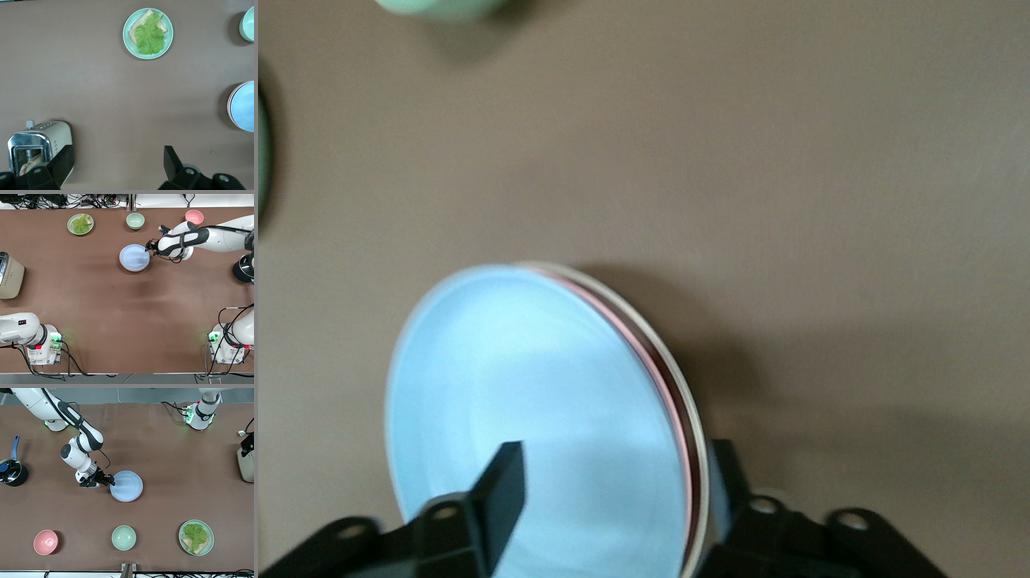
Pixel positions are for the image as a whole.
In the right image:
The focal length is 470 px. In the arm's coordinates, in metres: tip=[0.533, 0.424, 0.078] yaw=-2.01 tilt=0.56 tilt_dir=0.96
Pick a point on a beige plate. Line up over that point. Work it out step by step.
Beige plate: pixel (683, 386)
Going straight down, the gripper lands at: (682, 421)
Gap right in the image: about -0.004 m
Gap up in the image: about 0.015 m
Image right, in the arm's axes = (cos(yaw), sin(yaw)) = (cos(-2.01), sin(-2.01)) = (-0.425, -0.905)
Image up, in the arm's axes = (-sin(yaw), cos(yaw)) = (0.905, -0.425)
Move = gap right * image right + gap up * image up = -0.004 * (-0.425, -0.905) + 0.015 * (0.905, -0.425) = (0.015, -0.003) m
New position = tip + move = (0.533, 0.424) + (0.015, -0.003) = (0.548, 0.421) m
Length of the move = sqrt(0.015^2 + (-0.003)^2) = 0.015 m
Lined up to begin with (within 0.02 m)? 0.015 < 0.02, so yes
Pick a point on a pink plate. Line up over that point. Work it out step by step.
Pink plate: pixel (652, 362)
Going straight down, the gripper lands at: (682, 421)
Gap right in the image: about -0.012 m
Gap up in the image: about 0.028 m
Image right, in the arm's axes = (cos(yaw), sin(yaw)) = (cos(-2.01), sin(-2.01)) = (-0.425, -0.905)
Image up, in the arm's axes = (-sin(yaw), cos(yaw)) = (0.905, -0.425)
Move = gap right * image right + gap up * image up = -0.012 * (-0.425, -0.905) + 0.028 * (0.905, -0.425) = (0.030, -0.001) m
New position = tip + move = (0.533, 0.424) + (0.030, -0.001) = (0.563, 0.423) m
Length of the move = sqrt(0.030^2 + (-0.001)^2) = 0.030 m
Lined up to begin with (within 0.02 m)? 0.030 >= 0.02, so no
